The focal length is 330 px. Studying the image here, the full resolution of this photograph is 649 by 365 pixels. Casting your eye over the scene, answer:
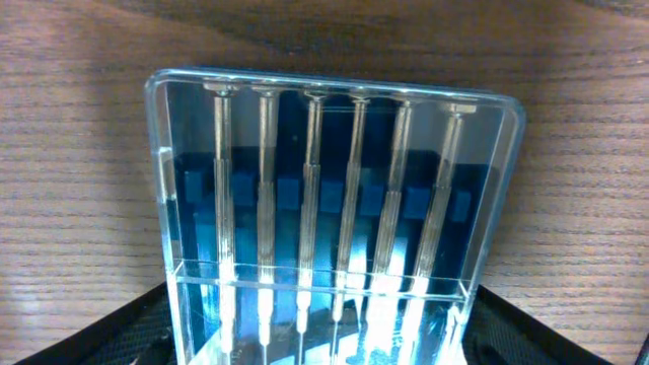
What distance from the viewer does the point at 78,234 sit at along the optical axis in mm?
89

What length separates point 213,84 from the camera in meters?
0.065

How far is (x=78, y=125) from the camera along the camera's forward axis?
0.078 metres

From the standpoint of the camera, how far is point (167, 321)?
0.081 metres

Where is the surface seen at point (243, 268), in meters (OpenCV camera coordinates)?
(-0.019, 0.020, 0.077)

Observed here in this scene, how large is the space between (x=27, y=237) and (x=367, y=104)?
0.323ft

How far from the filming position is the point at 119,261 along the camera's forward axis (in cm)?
9.2

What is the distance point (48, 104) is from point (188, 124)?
38 mm

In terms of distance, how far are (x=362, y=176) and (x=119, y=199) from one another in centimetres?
6.4

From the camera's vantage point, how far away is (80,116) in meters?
0.077

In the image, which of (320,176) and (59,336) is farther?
(59,336)

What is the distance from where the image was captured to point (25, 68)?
0.073m

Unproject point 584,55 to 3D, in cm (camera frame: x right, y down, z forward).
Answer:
(5.6, -2.8, 7.0)

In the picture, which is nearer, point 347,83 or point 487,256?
point 347,83

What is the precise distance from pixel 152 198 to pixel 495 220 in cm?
8.7

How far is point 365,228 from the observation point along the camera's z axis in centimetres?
7.4
